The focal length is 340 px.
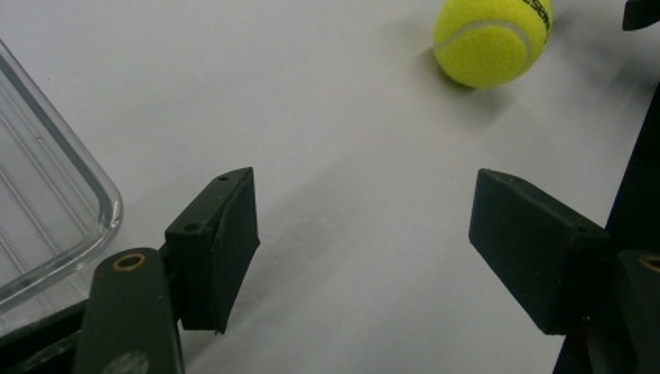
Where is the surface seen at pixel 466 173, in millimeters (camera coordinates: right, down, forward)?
(79, -8, 197)

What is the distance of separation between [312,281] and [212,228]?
0.079m

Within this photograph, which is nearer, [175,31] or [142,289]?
[142,289]

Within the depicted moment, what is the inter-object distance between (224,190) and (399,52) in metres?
0.188

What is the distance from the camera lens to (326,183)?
0.544ft

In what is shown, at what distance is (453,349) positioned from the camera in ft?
0.483

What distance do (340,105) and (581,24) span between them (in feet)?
1.028

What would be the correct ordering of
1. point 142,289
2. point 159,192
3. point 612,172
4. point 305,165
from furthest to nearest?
point 612,172 → point 305,165 → point 159,192 → point 142,289

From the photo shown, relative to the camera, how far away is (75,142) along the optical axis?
5.44 inches

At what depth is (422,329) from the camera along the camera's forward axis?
14.7 cm

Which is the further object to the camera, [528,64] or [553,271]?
[528,64]

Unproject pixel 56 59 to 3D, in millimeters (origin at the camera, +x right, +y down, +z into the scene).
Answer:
(-125, -58, 154)

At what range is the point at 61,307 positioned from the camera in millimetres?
114

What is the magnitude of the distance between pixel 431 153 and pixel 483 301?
8.3 centimetres

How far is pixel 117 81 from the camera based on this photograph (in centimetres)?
15.7

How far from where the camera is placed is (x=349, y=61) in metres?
0.211

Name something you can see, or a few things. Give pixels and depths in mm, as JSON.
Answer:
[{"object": "tennis ball", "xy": [492, 38], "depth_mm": 185}]

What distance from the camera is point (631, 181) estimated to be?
0.242 meters
